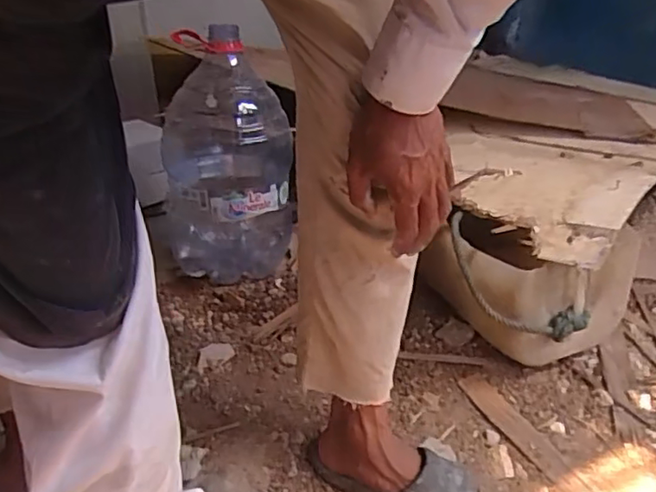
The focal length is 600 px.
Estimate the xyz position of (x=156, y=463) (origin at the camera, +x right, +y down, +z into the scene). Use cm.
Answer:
(-12.0, 15.2, 41.1)

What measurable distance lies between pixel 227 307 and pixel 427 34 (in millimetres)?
724

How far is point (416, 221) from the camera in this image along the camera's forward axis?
0.56 meters

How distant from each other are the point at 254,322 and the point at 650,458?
662 millimetres

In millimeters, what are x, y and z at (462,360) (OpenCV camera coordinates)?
(231, 196, 1026)

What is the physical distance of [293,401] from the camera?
3.002ft

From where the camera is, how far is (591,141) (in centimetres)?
154.7

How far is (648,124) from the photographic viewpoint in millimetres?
1667

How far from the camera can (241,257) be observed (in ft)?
3.99

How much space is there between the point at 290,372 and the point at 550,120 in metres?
1.09

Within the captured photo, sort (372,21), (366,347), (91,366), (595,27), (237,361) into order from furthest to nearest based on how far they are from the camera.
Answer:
(595,27)
(237,361)
(366,347)
(372,21)
(91,366)

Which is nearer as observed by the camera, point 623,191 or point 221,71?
point 623,191

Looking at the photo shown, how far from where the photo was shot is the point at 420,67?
494mm

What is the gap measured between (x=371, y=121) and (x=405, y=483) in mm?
460

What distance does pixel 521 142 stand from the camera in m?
1.58

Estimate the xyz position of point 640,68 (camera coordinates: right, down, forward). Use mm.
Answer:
(1071, -608, 2093)

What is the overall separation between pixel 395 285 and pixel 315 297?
0.10 metres

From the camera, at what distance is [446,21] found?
1.541 feet

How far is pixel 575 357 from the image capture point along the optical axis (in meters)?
1.04

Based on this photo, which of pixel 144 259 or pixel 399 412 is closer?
pixel 144 259

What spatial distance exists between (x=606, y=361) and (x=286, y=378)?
558mm

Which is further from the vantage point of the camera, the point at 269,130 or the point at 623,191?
the point at 269,130

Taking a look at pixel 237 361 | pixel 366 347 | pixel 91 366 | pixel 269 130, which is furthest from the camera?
pixel 269 130
